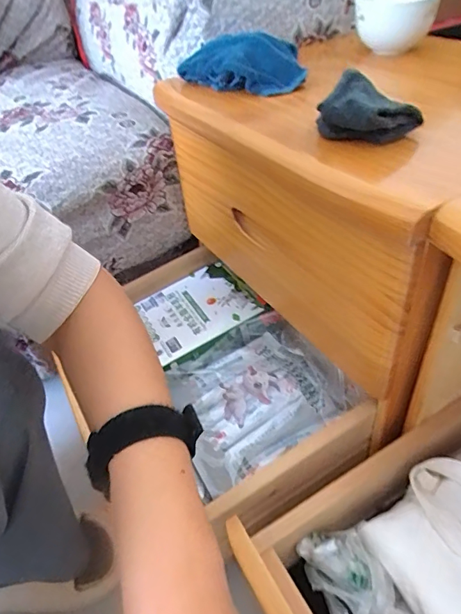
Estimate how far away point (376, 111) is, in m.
0.35
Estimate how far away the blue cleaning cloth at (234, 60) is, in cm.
51.4
